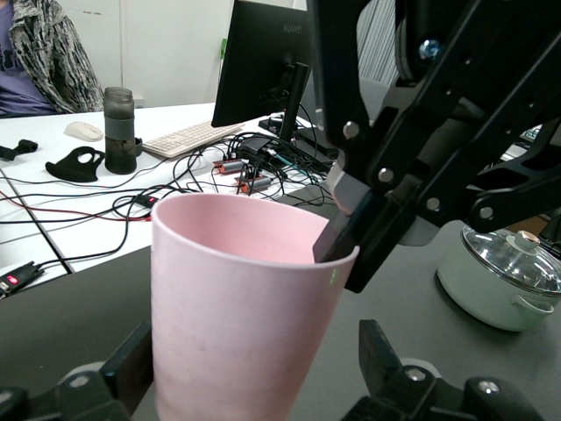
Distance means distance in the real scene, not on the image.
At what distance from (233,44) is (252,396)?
2.752 feet

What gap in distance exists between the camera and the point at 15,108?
126.4cm

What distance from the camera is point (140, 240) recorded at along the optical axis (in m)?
0.720

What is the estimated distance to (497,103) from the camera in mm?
122

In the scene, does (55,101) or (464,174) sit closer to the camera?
(464,174)

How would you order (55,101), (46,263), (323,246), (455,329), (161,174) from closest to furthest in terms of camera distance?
(323,246), (46,263), (455,329), (161,174), (55,101)

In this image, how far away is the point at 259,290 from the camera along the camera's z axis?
10.3 centimetres

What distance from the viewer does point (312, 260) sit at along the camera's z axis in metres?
0.176

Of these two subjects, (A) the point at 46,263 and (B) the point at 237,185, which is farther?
(B) the point at 237,185

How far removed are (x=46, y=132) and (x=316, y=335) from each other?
113.6 centimetres

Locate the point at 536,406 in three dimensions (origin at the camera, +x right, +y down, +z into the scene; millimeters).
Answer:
(459, 349, 614)

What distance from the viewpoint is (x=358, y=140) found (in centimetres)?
12.9

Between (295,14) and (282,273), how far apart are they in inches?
41.05

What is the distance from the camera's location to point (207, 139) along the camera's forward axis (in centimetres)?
113.4

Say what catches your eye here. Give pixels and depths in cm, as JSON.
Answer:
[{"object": "cup", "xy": [237, 299], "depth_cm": 10.4}]

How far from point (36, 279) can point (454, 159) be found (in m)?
0.686

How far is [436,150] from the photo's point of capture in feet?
0.448

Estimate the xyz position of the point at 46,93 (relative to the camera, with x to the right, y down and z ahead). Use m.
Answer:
(-0.945, -0.481, 1.341)
